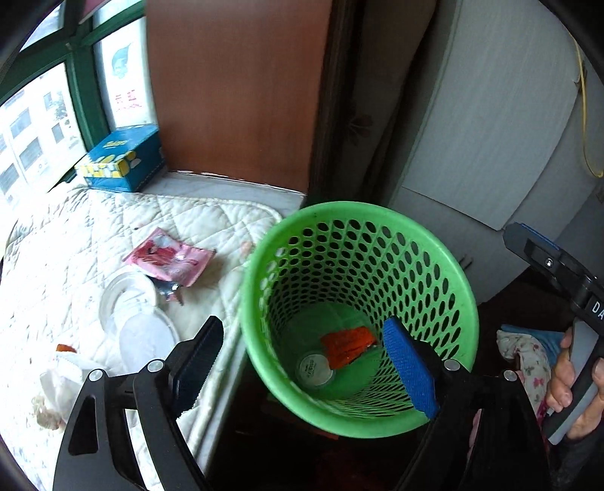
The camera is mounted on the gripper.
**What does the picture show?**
A gripper is held over a green basket with a few bits of litter in it, beside a white quilted surface with wrappers, round lids and a blue box near a window.

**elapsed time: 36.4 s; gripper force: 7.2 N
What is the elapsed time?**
36.4 s

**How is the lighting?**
Bright daylight comes in from the left, while the lower right is dark.

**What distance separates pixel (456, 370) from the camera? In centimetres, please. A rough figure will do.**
7

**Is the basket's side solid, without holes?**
No, it's full of holes.

